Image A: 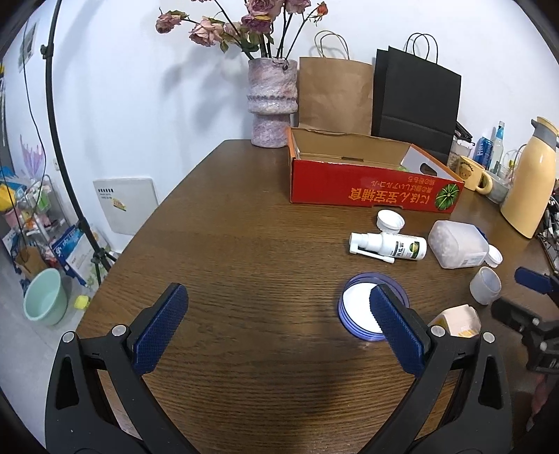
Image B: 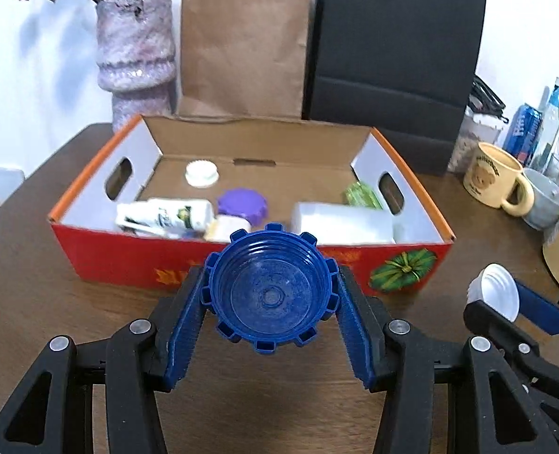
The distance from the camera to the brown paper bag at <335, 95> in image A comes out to 0.478 meters.
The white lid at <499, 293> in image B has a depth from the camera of 0.137 meters.
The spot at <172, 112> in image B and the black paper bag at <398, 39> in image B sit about 0.381 meters from each other.
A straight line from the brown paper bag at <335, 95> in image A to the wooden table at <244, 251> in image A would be 0.477 meters long.
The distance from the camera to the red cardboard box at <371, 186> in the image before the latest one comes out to 0.291 meters.
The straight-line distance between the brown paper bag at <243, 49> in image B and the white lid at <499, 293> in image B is 0.421 meters.
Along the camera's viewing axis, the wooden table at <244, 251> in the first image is 0.235 meters out.
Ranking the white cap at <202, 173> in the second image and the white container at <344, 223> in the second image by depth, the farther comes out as the white cap.
